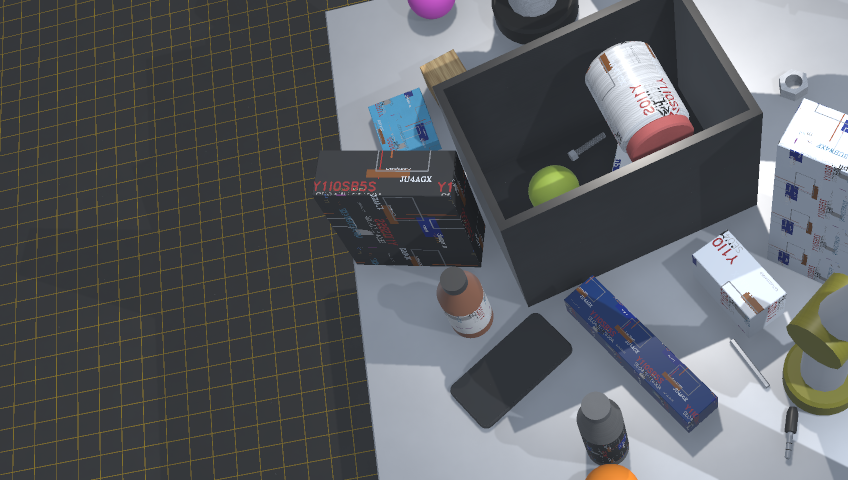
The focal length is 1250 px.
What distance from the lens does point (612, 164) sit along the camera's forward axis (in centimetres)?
155.2

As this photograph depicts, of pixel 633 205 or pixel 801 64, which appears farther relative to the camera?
pixel 801 64

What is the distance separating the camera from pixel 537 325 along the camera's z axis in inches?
58.23

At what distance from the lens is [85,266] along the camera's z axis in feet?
8.014

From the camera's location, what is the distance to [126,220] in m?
2.467

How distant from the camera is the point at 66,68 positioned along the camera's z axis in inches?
104.70

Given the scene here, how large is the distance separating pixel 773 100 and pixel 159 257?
1.303m

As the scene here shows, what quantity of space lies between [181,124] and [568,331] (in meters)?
1.297

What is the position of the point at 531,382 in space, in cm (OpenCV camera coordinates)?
(12.5, 16.6, 145.2)

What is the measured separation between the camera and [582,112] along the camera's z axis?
154.5cm

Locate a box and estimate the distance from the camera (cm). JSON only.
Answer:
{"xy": [641, 354], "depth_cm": 140.6}

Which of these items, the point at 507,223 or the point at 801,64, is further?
the point at 801,64

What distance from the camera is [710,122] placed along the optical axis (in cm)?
149.5

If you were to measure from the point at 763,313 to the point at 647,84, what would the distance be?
0.288m

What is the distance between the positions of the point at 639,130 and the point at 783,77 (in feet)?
1.020

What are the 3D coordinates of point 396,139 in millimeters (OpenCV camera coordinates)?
(-35, -130, 1606)

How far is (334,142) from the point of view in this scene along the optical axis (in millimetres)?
2440

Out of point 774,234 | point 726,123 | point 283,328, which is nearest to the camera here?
point 726,123
